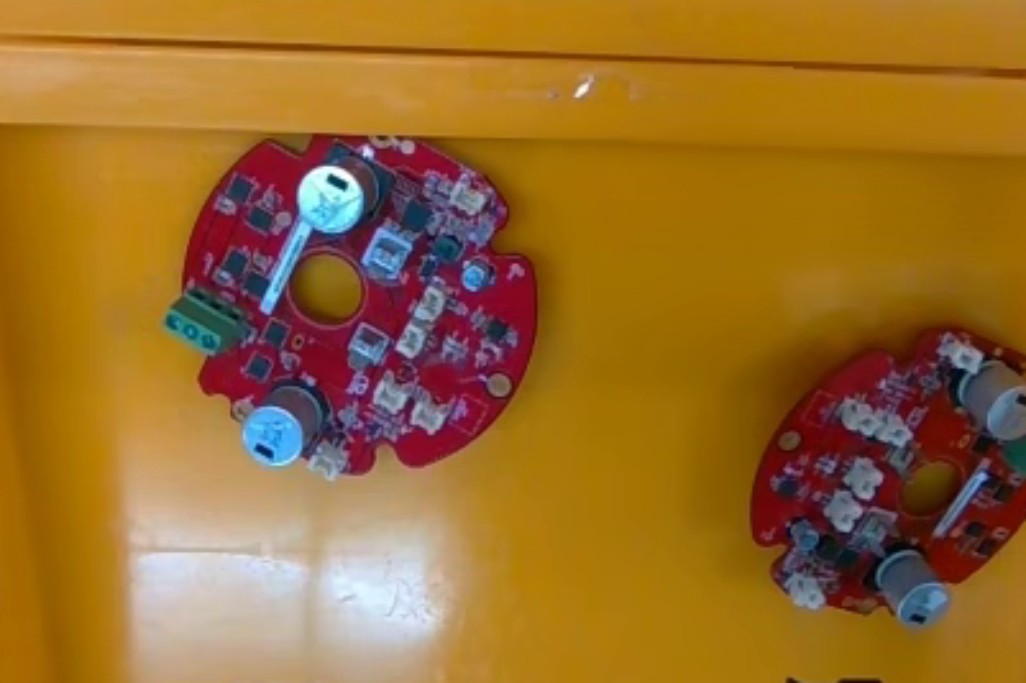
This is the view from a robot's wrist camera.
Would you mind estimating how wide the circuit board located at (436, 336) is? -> 0.09m
